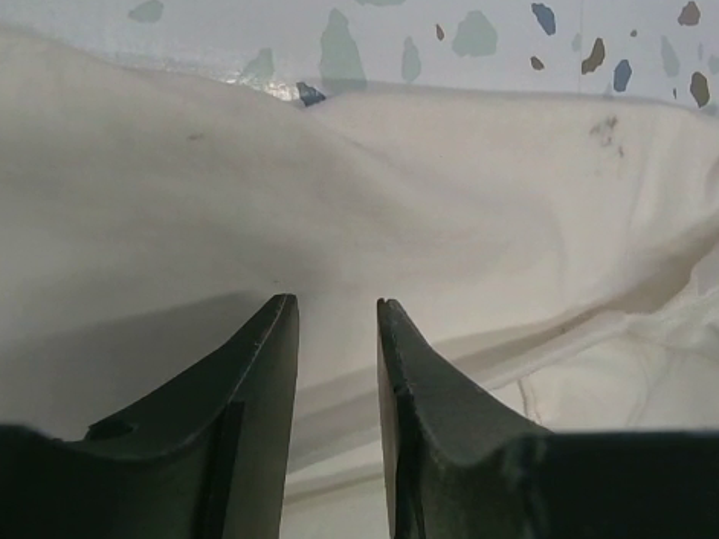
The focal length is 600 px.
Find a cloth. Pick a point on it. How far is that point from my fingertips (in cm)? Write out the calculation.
Where the fingertips would meet: pixel (335, 309), depth ≈ 14.8 cm
Cloth: pixel (86, 217), depth ≈ 13.3 cm
Ahead = object depth − fingertip depth = 13.3 − 14.8 = -1.5 cm
Right of the fingertips ≈ -5.5 cm
Down from the fingertips ≈ -2.3 cm
Straight-line distance = √(ahead² + right² + down²) = √((-1.5)² + (-5.5)² + (-2.3)²) = 6.1 cm
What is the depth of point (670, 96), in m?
0.29
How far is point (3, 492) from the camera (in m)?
0.03
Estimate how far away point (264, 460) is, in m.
0.10
